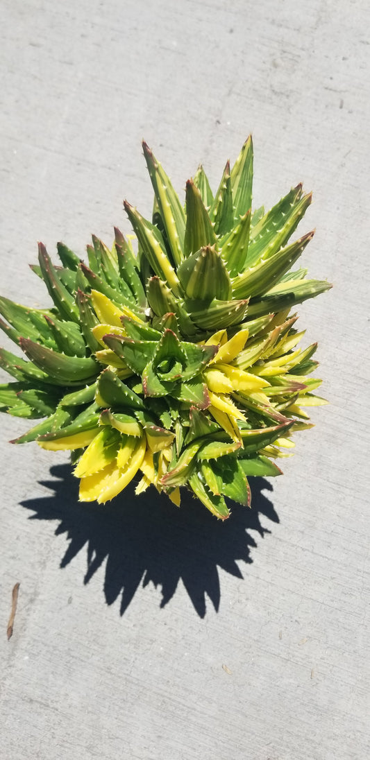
Prompt: distance from camera to the green aloe leaf at (x=166, y=206), in meters? A rough figure will do. Tell me briefly.
Response: I'd estimate 0.42 meters.

Prompt: Tell me how far into the scene the dry leaf fragment on ground sits, measured from the camera. Measure in meters. A rough figure will do. Tell me briefly.
Response: It's roughly 0.57 meters from the lens.

Prompt: Let me know the depth of the spot at (x=266, y=132). Measure in meters. A rough figure will do. Tell me briefly.
Response: The depth is 0.62 meters.

